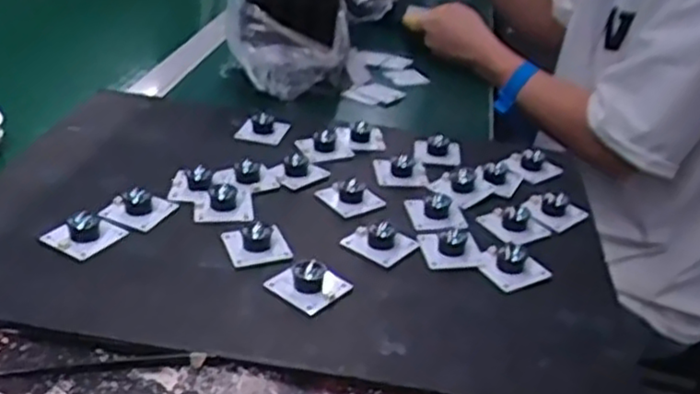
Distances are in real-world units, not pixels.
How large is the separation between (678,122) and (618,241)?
0.702ft

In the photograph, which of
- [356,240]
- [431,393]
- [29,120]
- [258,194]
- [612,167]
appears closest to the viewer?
[431,393]

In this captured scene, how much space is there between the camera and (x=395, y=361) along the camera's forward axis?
0.432 m

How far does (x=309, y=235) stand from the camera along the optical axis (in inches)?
21.81

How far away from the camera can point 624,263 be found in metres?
0.858

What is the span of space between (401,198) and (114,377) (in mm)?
282

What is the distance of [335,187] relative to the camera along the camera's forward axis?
1.997 ft

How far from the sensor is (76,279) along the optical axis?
19.00 inches

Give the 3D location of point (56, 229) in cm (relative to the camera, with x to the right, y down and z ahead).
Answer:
(-20.8, 2.3, 51.4)

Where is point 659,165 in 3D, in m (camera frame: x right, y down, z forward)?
(0.320, -0.033, 0.752)

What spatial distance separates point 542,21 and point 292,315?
35.61 inches

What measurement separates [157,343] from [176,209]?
0.500 ft

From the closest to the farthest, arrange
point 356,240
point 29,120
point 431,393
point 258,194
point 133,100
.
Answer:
point 431,393 → point 356,240 → point 258,194 → point 29,120 → point 133,100

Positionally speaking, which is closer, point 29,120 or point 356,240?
point 356,240

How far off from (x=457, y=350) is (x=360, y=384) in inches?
2.51

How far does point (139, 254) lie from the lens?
0.512 m

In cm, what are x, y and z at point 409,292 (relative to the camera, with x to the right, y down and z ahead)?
(4.0, 6.4, 48.9)

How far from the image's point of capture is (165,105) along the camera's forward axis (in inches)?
29.30

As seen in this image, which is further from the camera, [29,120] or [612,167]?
[612,167]

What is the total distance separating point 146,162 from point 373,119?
0.262 meters

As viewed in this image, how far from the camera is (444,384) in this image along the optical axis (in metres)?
0.419

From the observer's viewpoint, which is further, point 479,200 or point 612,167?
point 612,167

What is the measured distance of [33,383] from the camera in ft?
1.330
